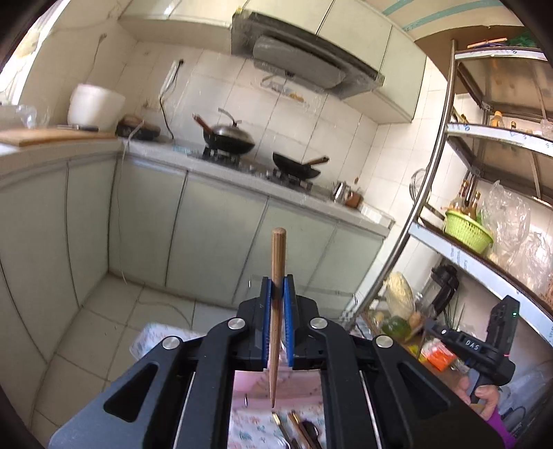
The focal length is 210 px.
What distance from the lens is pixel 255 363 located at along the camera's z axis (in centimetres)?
6.6

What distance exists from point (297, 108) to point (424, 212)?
1083 millimetres

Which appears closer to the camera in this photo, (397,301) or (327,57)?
(397,301)

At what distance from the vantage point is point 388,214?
3.747 ft

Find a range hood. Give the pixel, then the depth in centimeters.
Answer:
[304,59], 95.6 centimeters

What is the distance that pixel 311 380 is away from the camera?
0.359 meters

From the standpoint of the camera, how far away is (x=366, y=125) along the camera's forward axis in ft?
4.821

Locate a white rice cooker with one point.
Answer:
(95, 105)

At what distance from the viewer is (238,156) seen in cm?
122.0

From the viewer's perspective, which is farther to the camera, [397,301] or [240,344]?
[397,301]

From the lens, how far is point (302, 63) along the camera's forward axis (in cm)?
102.3

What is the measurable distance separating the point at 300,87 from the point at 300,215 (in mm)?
982

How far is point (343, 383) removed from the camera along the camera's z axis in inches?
1.95

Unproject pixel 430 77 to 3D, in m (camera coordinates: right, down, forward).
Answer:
(1.089, -1.071, 0.919)

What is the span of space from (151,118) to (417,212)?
1619 mm

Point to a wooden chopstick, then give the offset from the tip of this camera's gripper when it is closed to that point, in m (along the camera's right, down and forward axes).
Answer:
(277,311), offset (0.000, 0.016, -0.008)

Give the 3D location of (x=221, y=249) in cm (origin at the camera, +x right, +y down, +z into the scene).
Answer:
(-27.3, 10.5, 102.2)

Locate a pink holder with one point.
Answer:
[256,383]

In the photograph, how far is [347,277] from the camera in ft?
4.095

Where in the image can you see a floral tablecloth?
[249, 425]

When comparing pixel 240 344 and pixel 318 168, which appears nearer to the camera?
pixel 240 344

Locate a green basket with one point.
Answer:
(467, 231)

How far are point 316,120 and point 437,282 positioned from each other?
4.263ft
